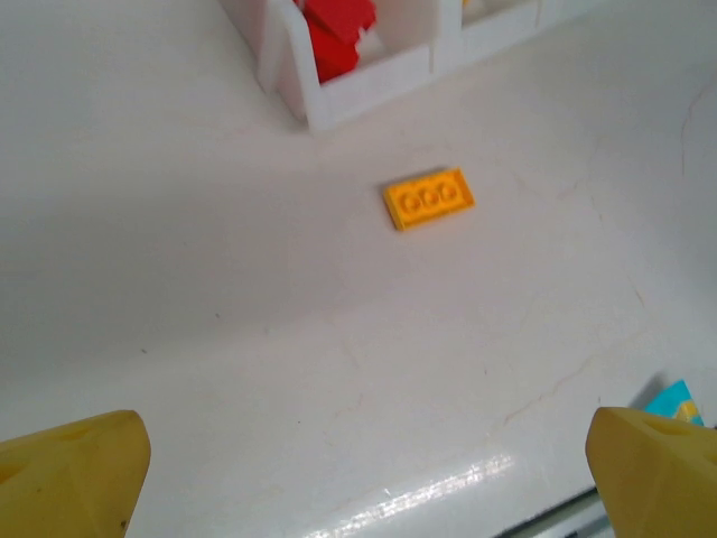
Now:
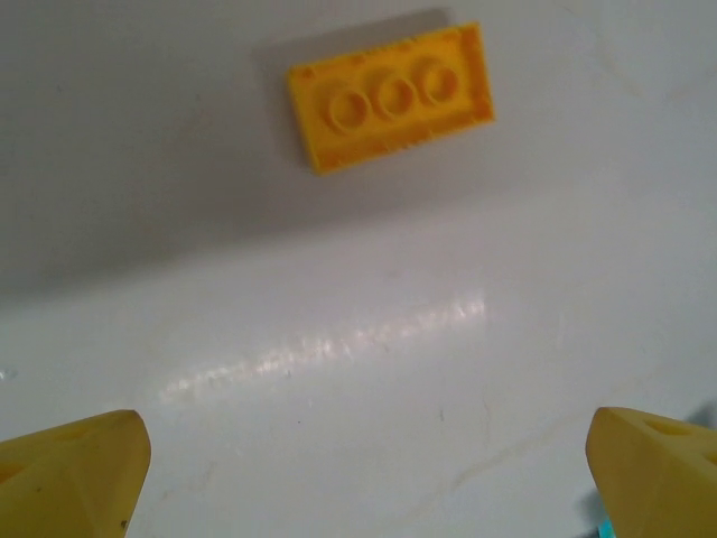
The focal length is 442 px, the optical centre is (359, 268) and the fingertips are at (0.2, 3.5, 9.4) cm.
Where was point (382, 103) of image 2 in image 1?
[426, 200]
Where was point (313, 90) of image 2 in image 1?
[397, 196]
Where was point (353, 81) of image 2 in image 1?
[413, 192]
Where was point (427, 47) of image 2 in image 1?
[441, 178]
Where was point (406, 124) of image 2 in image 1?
[437, 209]
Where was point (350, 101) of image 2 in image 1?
[413, 200]
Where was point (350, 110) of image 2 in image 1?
[413, 204]
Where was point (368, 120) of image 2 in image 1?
[421, 208]
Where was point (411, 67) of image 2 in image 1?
[436, 186]
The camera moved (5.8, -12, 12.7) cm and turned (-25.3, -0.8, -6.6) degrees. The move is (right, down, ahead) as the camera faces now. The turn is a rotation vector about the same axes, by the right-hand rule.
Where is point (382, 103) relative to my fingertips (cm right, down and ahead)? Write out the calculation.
In image 1: (426, 200)
Lens distortion: small
Corrected for the turn = (426, 200) rotated by (25.3, 0.8, 6.6) degrees = (467, -19)
Disparity in y = -19 - 103 = -122 px
Pixels from centre = -19 - 268 = -287 px
Depth = (focal length * move down - pixels from centre * move ahead) / disparity = (442 * (-12) - (-287) * 12.7) / (-122) = (-5304 - (-3644.9)) / (-122) = -1659.1 / (-122) = 13.6 cm
Right of the camera = (x - centre x) * depth / focal length = (382 - 359) * 13.6 / 442 = 0.7 cm
Down from the camera = (y - centre y) * depth / focal length = (103 - 268) * 13.6 / 442 = -5.1 cm
From the fingertips = (right, down, depth) - fingertips = (0.7, -5.1, 13.6) - (0.2, 3.5, 9.4) = (0.5, -8.6, 4.2) cm
Is that point where the fingertips would close? no
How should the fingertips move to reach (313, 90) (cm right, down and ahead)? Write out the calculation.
In image 1: (397, 196)
Lens distortion: small
Corrected for the turn = (397, 196) rotated by (25.3, 0.8, 6.6) degrees = (434, -29)
Disparity in x = 434 - 313 = 121 px
Pixels from centre = 434 - 359 = 75 px
Depth = (focal length * move right - pixels from centre * move ahead) / disparity = (442 * 5.8 - 75 * 12.7) / 121 = (2563.6 - 952.5) / 121 = 1611.1 / 121 = 13.3 cm
Right of the camera = (x - centre x) * depth / focal length = (313 - 359) * 13.3 / 442 = -1.4 cm
Down from the camera = (y - centre y) * depth / focal length = (90 - 268) * 13.3 / 442 = -5.4 cm
From the fingertips = (right, down, depth) - fingertips = (-1.4, -5.4, 13.3) - (0.2, 3.5, 9.4) = (-1.6, -8.9, 3.9) cm
Is that point where the fingertips would close? no
